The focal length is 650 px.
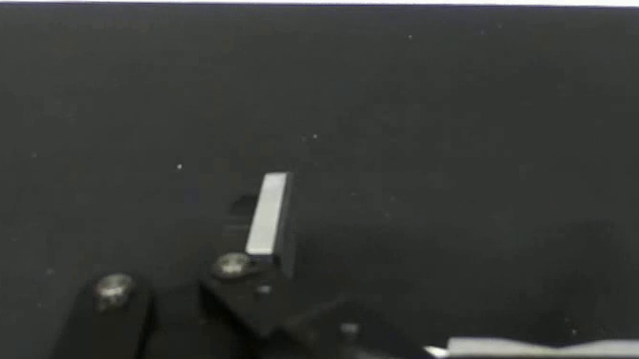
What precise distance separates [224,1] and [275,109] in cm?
3.5

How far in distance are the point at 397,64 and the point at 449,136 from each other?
2.4 cm

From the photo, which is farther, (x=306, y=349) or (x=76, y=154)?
(x=76, y=154)

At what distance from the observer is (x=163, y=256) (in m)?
0.180

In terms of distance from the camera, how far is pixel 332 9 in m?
0.179

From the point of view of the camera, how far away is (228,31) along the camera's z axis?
0.182 meters

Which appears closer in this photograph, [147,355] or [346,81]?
[147,355]

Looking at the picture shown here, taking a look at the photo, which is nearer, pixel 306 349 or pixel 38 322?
pixel 306 349

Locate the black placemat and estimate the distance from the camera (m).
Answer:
(389, 89), 0.177 m

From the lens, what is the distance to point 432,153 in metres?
0.175

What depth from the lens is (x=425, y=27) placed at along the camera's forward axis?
0.177m

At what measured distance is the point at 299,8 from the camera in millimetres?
180

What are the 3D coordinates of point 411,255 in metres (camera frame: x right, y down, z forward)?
(0.025, 0.020, 0.174)

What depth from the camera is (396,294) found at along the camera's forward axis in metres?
0.174

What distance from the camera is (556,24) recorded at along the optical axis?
17.3 cm

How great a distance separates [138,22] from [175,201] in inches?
2.05

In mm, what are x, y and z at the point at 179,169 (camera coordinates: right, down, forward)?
(-38, -3, 181)

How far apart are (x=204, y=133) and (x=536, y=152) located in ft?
0.296
